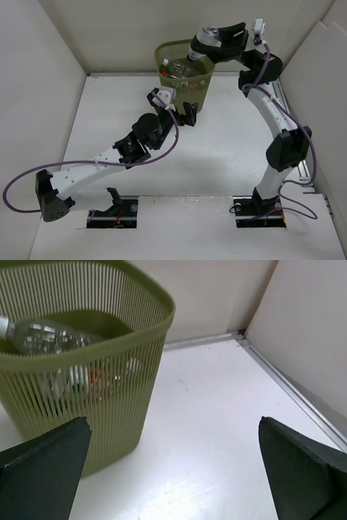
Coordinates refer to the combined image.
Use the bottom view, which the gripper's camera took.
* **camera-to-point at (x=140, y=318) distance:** 46.3 cm
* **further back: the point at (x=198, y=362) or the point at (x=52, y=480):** the point at (x=198, y=362)
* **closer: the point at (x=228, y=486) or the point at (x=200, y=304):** the point at (x=228, y=486)
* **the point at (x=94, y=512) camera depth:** 45.9 cm
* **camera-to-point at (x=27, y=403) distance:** 32.4 cm
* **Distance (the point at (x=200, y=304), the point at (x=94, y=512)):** 58.8 cm
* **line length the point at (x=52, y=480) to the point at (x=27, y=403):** 24.5 cm
